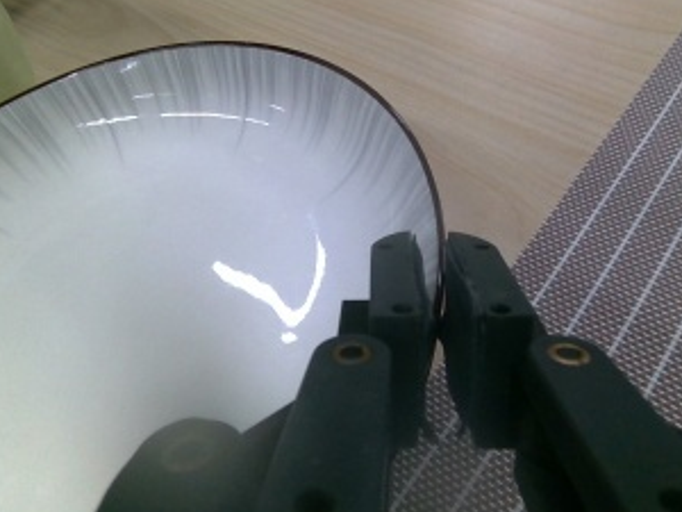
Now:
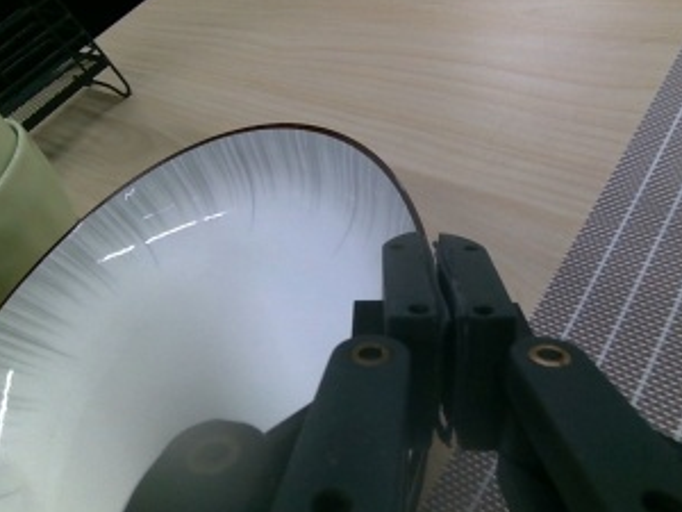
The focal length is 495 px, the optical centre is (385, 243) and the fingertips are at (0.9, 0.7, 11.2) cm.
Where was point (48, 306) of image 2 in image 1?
out of view
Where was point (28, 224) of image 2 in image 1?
out of view
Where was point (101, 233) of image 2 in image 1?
[61, 103]
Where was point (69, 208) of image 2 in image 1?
[28, 69]
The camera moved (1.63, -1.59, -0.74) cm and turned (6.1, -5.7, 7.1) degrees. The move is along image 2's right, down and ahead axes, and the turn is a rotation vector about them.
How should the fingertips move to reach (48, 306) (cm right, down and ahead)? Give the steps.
In image 1: out of view, so can't triangulate
Depth ≈ 19.6 cm
Right of the camera = (x − centre x) × depth / focal length = (48 − 385) × 19.6 / 495 = -13.3 cm
Down from the camera = (y − centre y) × depth / focal length = (306 − 243) × 19.6 / 495 = 2.5 cm
Offset = (right, down, depth) − fingertips = (-13.3, 2.5, 19.6) − (0.9, 0.7, 11.2) = (-14.2, 1.8, 8.4) cm
Would closing now pinch that exact spot? no
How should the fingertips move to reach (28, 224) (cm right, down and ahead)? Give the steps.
In image 1: out of view, so can't triangulate
Depth ≈ 22.3 cm
Right of the camera = (x − centre x) × depth / focal length = (28 − 385) × 22.3 / 495 = -16.1 cm
Down from the camera = (y − centre y) × depth / focal length = (224 − 243) × 22.3 / 495 = -0.9 cm
Offset = (right, down, depth) − fingertips = (-16.1, -0.9, 22.3) − (0.9, 0.7, 11.2) = (-17.0, -1.6, 11.1) cm
Would closing now pinch that exact spot? no
